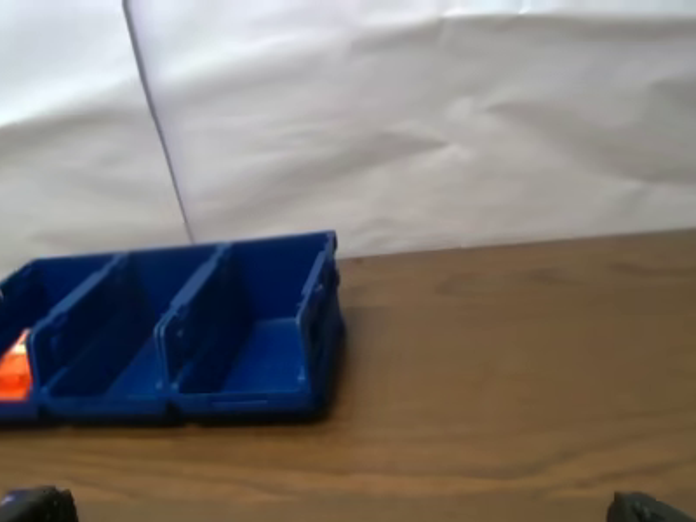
Operator: Are the fingertips left or right of the blue tray at 185,333 from this viewpoint?
Robot: right
Operator: Would the gripper fingertips undershoot the blue tray at 185,333 given a forward move of 50 cm? Reply YES or NO.
Robot: NO
